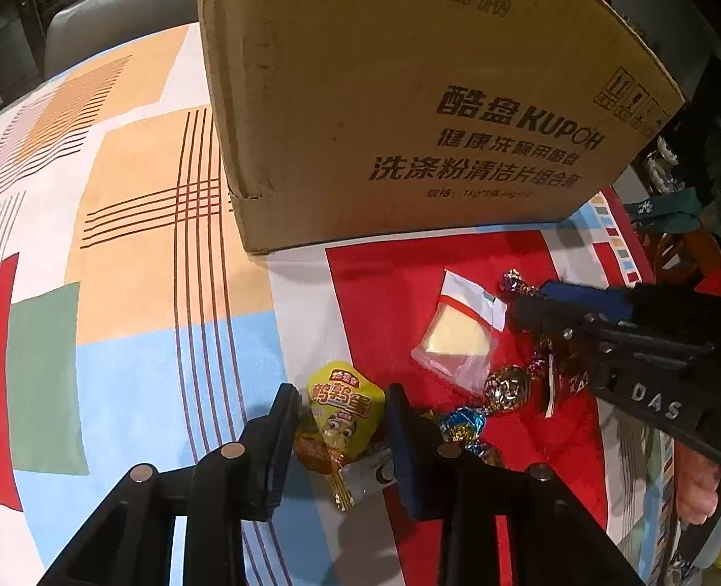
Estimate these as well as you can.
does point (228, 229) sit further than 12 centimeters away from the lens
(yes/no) Yes
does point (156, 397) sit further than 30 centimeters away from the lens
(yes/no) No
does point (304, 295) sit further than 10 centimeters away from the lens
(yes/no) Yes
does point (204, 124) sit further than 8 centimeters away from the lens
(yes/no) Yes
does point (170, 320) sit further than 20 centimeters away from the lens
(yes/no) No
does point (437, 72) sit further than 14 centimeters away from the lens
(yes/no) No
